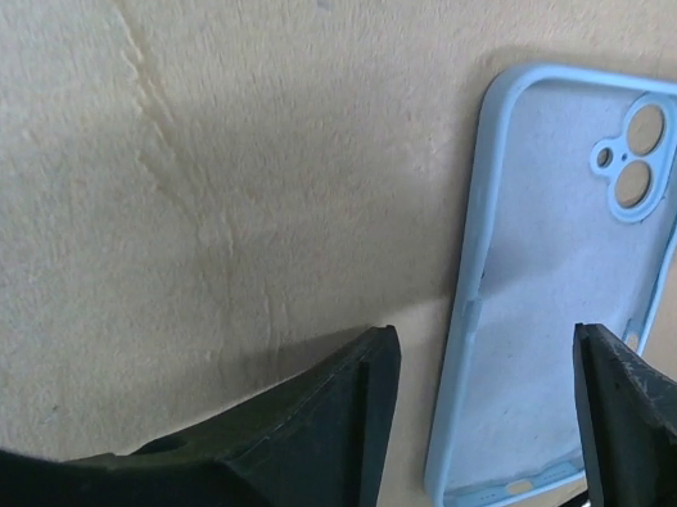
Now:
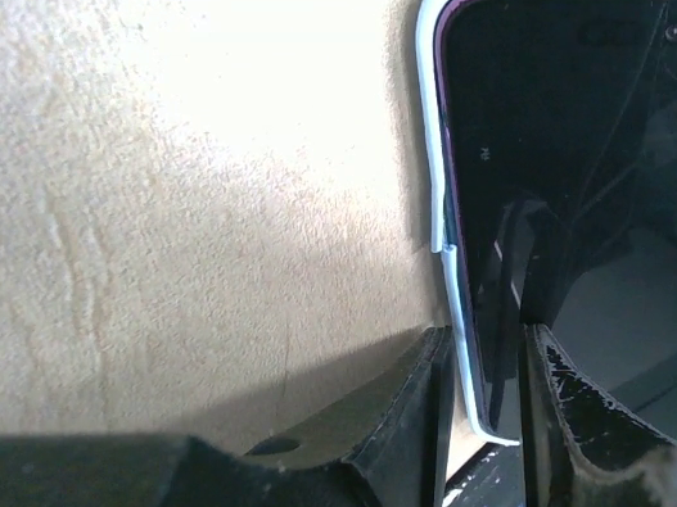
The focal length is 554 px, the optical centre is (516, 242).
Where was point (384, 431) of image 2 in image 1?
on the gripper
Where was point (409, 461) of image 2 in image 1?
on the gripper
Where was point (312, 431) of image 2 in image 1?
on the gripper
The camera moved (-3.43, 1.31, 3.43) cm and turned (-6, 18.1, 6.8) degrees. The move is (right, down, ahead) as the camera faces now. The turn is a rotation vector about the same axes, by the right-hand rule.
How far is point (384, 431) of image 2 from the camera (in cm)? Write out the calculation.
Match in image 1: it moves with the camera, so can't triangulate
Estimated depth ≈ 7.9 cm
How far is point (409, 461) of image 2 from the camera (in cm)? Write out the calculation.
Match in image 1: it moves with the camera, so can't triangulate
Estimated depth ≈ 8.7 cm
